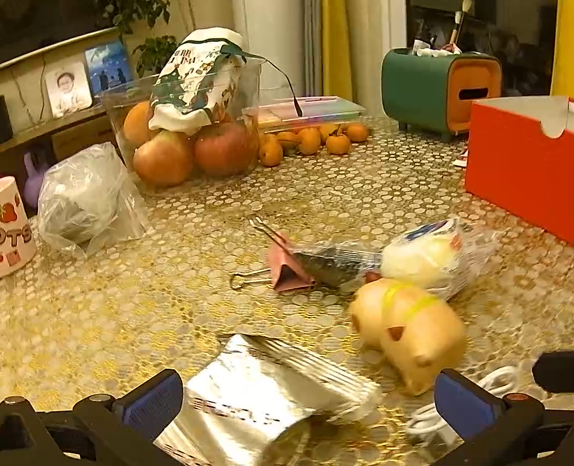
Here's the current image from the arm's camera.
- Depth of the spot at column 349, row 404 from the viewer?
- 17.2 centimetres.
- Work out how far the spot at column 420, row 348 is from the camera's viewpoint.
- 18.3 centimetres.
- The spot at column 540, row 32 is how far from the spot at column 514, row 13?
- 31.1 centimetres.
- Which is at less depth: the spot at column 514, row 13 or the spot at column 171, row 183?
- The spot at column 171, row 183.
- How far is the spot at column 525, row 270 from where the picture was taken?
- 29.0 centimetres.
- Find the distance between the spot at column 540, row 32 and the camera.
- 206.1 centimetres.
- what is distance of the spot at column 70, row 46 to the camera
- 147.6 centimetres.
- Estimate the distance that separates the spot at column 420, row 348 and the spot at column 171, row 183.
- 41.6 centimetres.
